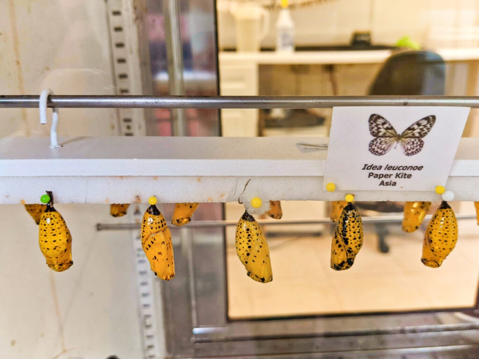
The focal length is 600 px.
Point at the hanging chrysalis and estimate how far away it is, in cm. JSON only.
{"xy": [157, 241], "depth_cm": 22.8}
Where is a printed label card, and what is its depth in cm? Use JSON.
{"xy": [392, 147], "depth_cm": 21.6}
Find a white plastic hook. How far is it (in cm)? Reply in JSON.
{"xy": [54, 118], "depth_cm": 22.8}
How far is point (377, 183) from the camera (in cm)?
22.5
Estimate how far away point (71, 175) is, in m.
0.22
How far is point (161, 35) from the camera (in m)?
0.30
